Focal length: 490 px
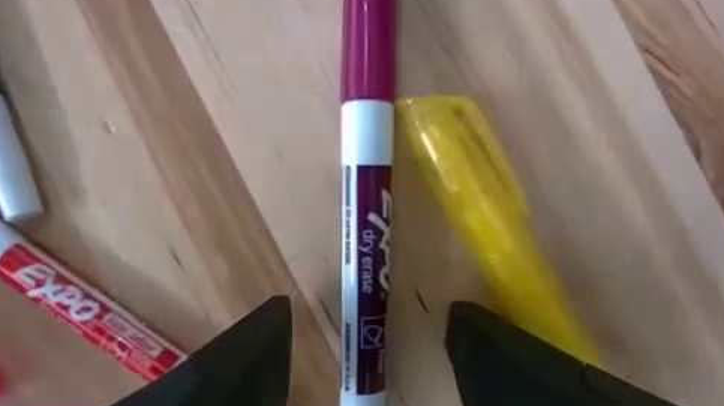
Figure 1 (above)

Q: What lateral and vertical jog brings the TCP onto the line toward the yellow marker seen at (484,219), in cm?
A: right by 2.0 and up by 2.5
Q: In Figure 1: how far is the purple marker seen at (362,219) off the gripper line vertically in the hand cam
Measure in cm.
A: up by 2.5
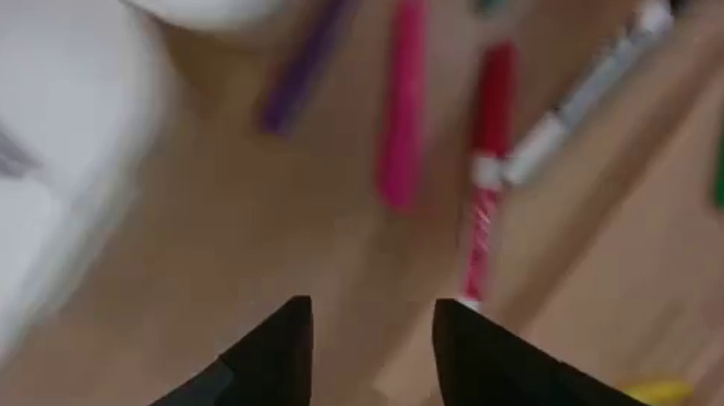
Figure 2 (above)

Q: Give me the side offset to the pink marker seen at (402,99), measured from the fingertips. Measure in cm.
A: right by 1.5
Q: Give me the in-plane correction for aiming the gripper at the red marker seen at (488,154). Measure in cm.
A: right by 5.2 and up by 1.9
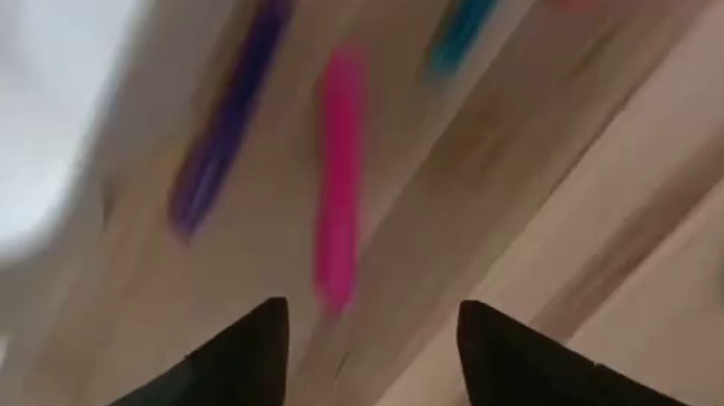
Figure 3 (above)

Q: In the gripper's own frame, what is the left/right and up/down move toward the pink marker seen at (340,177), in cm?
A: left by 0.9 and up by 1.8
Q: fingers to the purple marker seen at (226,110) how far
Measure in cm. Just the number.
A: 9.7
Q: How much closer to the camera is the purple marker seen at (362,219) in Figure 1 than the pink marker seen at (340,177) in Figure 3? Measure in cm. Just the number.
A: 6.8
